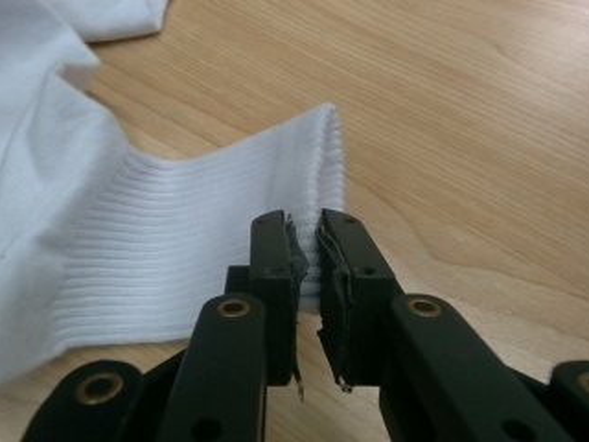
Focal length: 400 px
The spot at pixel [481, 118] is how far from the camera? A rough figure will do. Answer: 0.17m
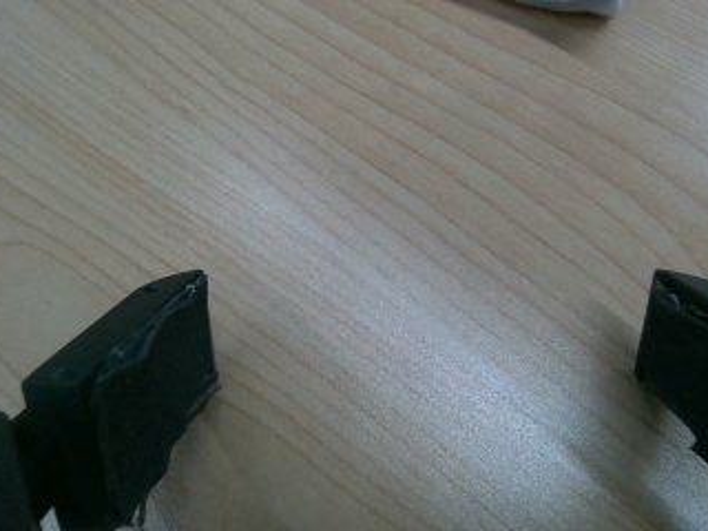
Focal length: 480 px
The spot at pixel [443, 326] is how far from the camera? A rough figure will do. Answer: 0.10m
